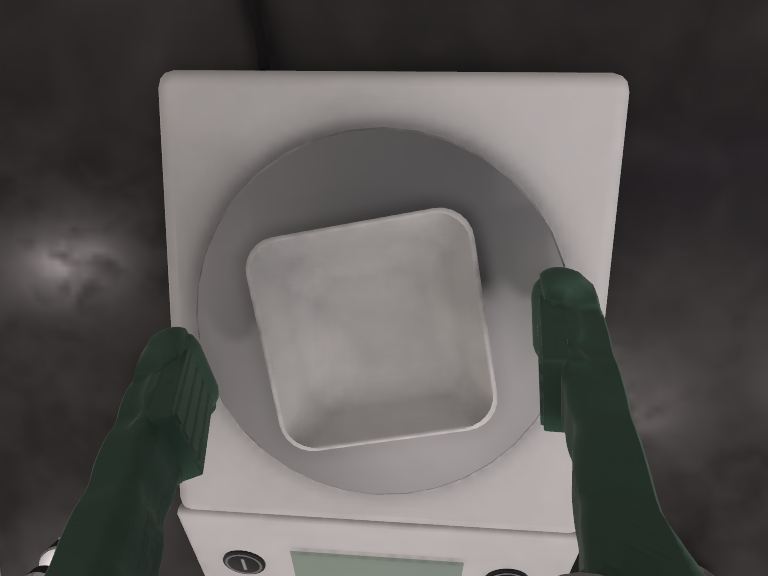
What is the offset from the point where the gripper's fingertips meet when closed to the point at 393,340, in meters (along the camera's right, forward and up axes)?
(0.009, 0.034, -0.005)

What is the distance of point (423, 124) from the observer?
0.168 metres

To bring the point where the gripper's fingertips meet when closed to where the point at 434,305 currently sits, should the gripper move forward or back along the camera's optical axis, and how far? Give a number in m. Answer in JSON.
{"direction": "forward", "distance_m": 0.029}

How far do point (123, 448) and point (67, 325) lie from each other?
202mm

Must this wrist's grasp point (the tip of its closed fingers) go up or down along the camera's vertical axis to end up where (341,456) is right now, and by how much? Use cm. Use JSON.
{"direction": "down", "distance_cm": 5.5}

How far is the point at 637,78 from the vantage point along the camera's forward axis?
0.211 m

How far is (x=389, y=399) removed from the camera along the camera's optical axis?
0.167 meters

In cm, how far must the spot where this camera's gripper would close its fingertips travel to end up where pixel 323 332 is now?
3.9

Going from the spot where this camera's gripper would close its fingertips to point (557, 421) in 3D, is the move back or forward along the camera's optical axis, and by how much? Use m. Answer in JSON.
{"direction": "back", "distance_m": 0.036}

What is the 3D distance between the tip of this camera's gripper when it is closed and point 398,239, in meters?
0.040

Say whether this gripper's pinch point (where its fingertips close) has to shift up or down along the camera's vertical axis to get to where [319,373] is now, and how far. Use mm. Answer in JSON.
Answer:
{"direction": "down", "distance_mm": 19}

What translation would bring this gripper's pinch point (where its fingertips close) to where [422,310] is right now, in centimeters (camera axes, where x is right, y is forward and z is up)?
(2.1, 3.1, 0.7)

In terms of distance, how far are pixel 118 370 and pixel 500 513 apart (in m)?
0.223

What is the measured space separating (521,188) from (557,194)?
1.4 cm

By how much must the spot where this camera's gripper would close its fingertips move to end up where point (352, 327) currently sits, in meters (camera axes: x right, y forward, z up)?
(-0.007, 0.034, 0.000)

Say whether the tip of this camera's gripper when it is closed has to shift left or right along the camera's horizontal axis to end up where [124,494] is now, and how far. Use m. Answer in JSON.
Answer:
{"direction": "left", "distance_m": 0.044}

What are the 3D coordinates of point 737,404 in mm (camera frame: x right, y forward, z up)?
(193, 233, -63)

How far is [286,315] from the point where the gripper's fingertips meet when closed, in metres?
0.041

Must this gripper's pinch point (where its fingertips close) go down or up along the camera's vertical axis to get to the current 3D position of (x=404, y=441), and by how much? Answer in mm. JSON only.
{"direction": "down", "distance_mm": 48}

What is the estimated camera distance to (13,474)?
266 millimetres
